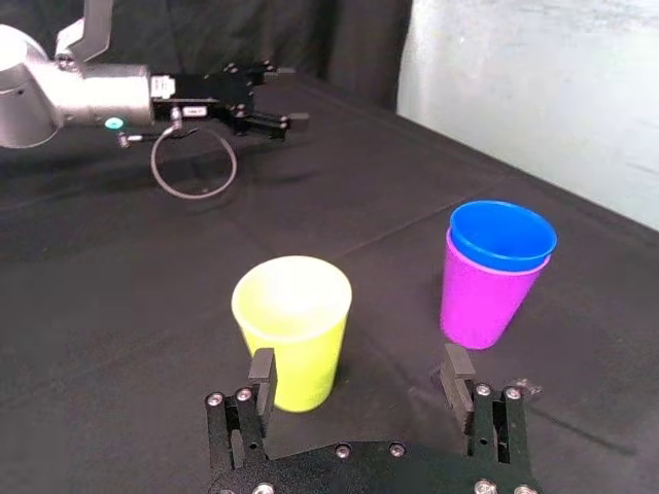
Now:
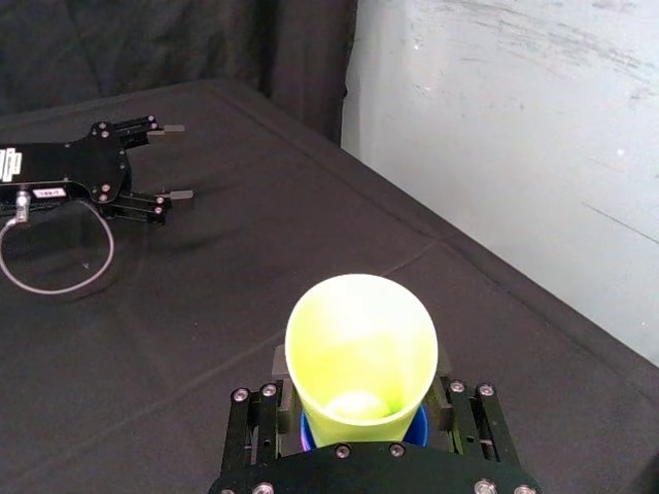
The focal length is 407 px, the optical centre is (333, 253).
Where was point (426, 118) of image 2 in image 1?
[471, 104]
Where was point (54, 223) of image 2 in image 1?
[168, 164]
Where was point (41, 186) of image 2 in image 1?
[190, 104]
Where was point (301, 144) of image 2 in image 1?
[367, 114]
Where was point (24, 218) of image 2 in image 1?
[179, 125]
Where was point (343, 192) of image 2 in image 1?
[413, 146]
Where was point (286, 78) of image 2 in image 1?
[341, 73]
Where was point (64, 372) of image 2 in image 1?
[205, 256]
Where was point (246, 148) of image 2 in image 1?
[320, 117]
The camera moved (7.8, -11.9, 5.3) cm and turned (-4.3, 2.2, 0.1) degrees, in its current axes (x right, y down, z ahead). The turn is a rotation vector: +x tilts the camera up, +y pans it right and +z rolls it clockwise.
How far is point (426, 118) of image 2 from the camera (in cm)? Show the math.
Same point in image 1: (471, 104)
Lens distortion: small
Corrected for the turn = (471, 104) rotated by (4.3, -2.2, -0.1) degrees = (457, 70)
Parallax in y = 70 - 118 = -48 px
Pixels from centre = 70 - 253 = -183 px
Depth = (focal length * move down - pixels from centre * move ahead) / parallax = (407 * (-11.9) - (-183) * 5.3) / (-48) = (-4843.3 - (-969.9)) / (-48) = -3873.4 / (-48) = 80.7 cm
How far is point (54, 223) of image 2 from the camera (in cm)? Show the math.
Same point in image 1: (168, 164)
Lens distortion: small
Corrected for the turn = (168, 164) rotated by (4.3, -2.2, -0.1) degrees = (146, 130)
Parallax in y = 130 - 223 = -93 px
Pixels from centre = 130 - 253 = -123 px
Depth = (focal length * move down - pixels from centre * move ahead) / parallax = (407 * (-11.9) - (-123) * 5.3) / (-93) = (-4843.3 - (-651.9)) / (-93) = -4191.4 / (-93) = 45.1 cm
